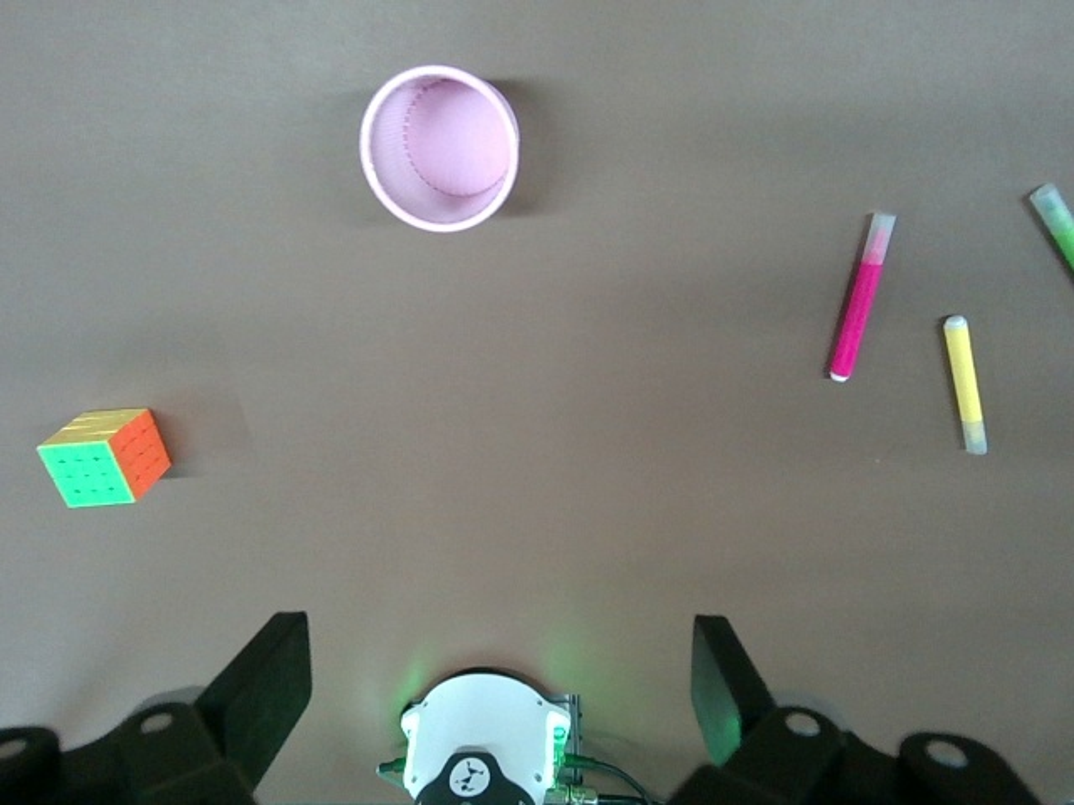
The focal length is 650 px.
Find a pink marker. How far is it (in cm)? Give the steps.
Position in the image: (858, 294)
Edges: (838, 379), (886, 215)
Apparent span = sqrt((886 - 838)**2 + (379 - 215)**2) = 171 px
Real span ~ 12.8 cm
Distance = focal length * real span / apparent span = 650 * 12.8 / 171 = 48.7 cm
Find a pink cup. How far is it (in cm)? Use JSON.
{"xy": [438, 148], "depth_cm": 45.1}
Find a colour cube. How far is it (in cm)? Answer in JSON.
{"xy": [103, 458], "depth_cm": 51.0}
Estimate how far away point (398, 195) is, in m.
0.401
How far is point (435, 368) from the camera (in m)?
0.533
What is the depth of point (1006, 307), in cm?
50.2
